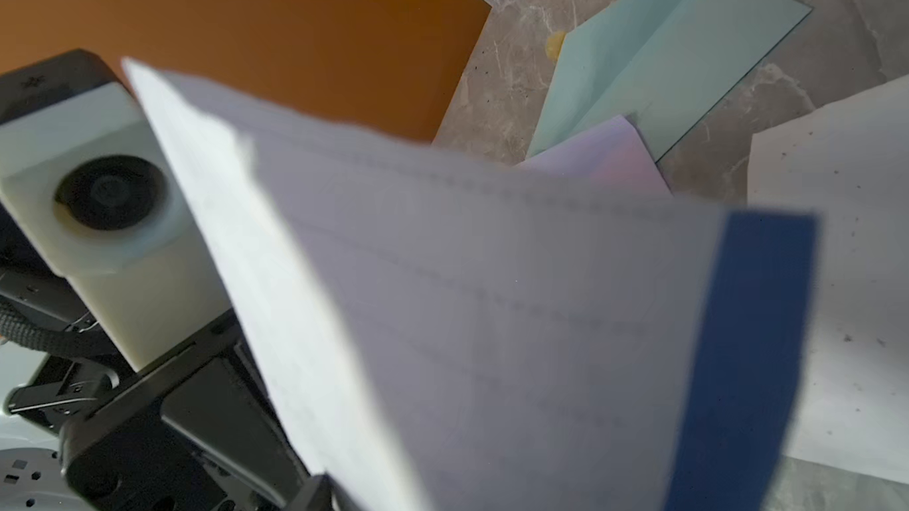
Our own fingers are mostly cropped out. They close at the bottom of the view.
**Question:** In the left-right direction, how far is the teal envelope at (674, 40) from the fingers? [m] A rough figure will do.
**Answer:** 0.16 meters right.

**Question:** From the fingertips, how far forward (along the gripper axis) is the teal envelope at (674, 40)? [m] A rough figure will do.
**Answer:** 0.33 meters.

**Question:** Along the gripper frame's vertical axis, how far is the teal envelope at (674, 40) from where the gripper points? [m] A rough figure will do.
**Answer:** 0.06 meters up.

